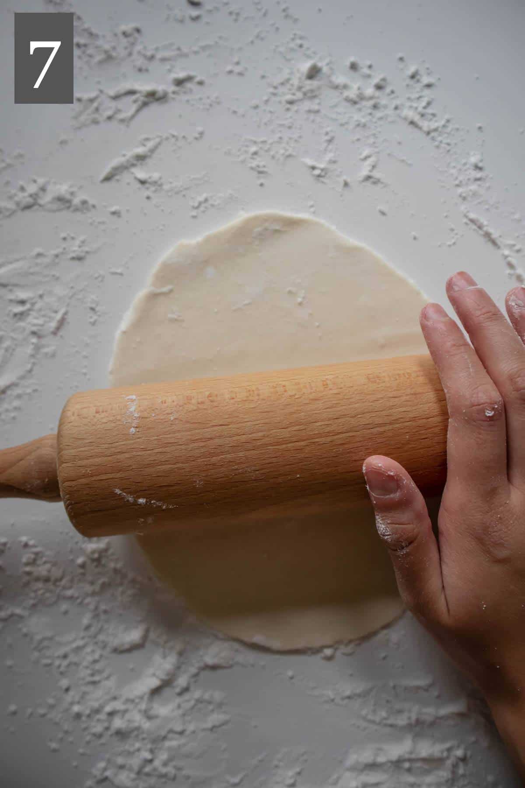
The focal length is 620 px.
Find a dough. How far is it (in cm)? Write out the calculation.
Position in the image: (268, 329)
Edges: (259, 216), (287, 648)
Span in the image = sqrt((287 - 259)**2 + (648 - 216)**2) = 433 px
Physical span ~ 18.5 cm
Depth = focal length * physical span / span in the image = 620 * 18.5 / 433 = 26.5 cm
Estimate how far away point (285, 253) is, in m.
0.274
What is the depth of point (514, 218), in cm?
29.8
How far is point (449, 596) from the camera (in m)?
0.222
